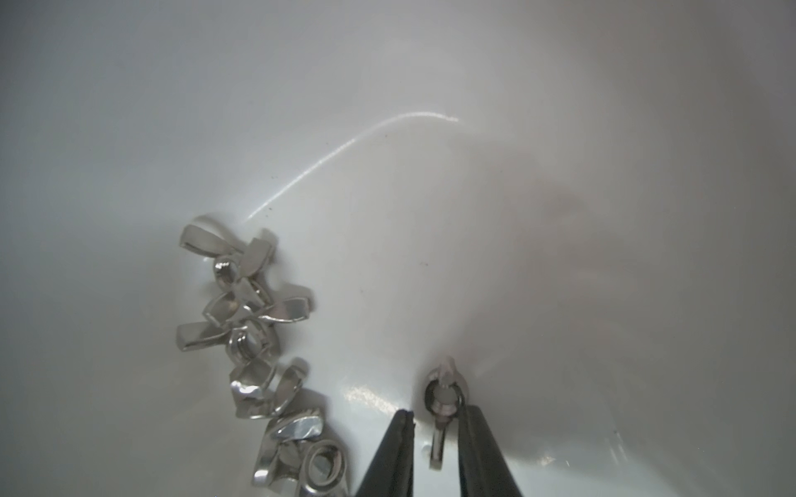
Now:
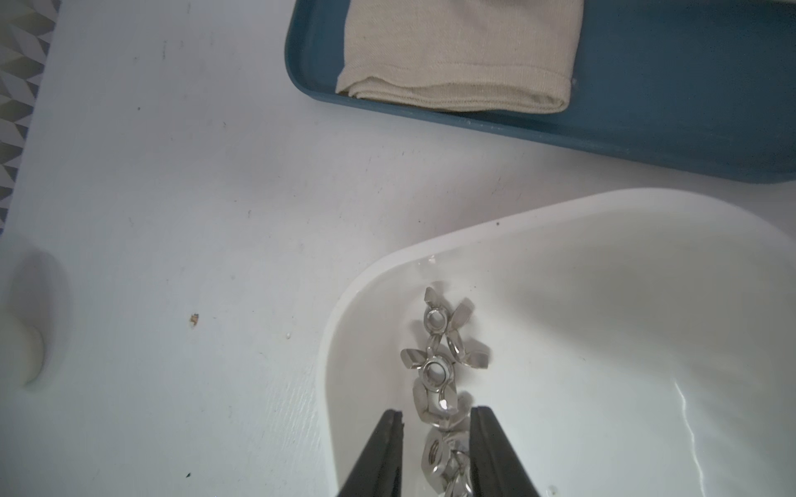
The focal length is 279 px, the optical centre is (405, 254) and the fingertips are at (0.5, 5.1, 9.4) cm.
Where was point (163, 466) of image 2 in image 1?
out of view
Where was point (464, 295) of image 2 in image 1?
[258, 225]
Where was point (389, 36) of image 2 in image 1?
out of view
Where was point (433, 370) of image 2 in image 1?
[249, 342]
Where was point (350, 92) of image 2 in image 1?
out of view
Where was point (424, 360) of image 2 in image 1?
[223, 333]
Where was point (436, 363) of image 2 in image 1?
[246, 331]
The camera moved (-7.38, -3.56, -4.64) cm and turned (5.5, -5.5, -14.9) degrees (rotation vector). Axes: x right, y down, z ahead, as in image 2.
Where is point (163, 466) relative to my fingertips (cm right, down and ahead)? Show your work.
Match in image 1: out of view, so can't triangulate
Estimated depth ≈ 22.6 cm
Right of the camera ≈ -19.8 cm
Down from the camera ≈ 16.0 cm
From the fingertips = (right, down, depth) - fingertips = (-19.8, 16.0, 22.6) - (0.5, 5.1, 9.4) = (-20.3, 10.9, 13.2) cm
Between the fingers? no
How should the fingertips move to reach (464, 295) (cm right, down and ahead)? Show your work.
Match in image 1: (258, 225)
Lens distortion: small
Corrected for the turn = (258, 225) rotated by (-5.5, 5.5, 14.9) degrees = (300, 221)
Parallax in x = 300 - 464 = -164 px
Pixels from centre = 300 - 405 = -105 px
Depth = (focal length · move right - pixels from centre · move ahead) / parallax = (279 · (-7.38) - (-105) · (-4.64)) / (-164) = (-2059.02 - 487.2) / (-164) = -2546.22 / (-164) = 15.5 cm
Right of the camera ≈ 3.2 cm
Down from the camera ≈ 2.1 cm
From the fingertips = (right, down, depth) - fingertips = (3.2, 2.1, 15.5) - (0.5, 5.1, 9.4) = (2.7, -3.0, 6.1) cm
Between the fingers? no
